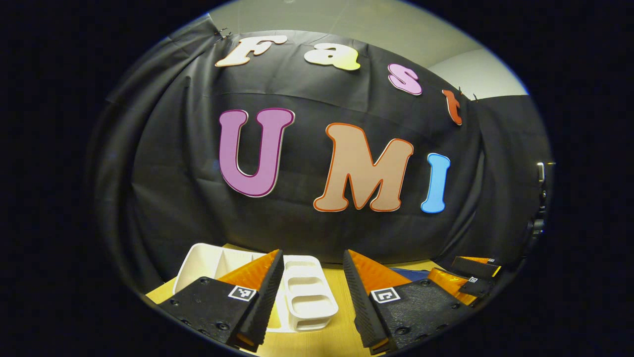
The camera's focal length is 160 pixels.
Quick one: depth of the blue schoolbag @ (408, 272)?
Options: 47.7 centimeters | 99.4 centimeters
47.7 centimeters
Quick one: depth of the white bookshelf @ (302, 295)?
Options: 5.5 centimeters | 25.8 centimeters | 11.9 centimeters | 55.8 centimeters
25.8 centimeters
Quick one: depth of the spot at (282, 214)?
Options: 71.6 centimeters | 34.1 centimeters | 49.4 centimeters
49.4 centimeters
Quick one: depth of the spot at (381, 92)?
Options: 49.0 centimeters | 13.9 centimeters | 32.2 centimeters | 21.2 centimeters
49.0 centimeters
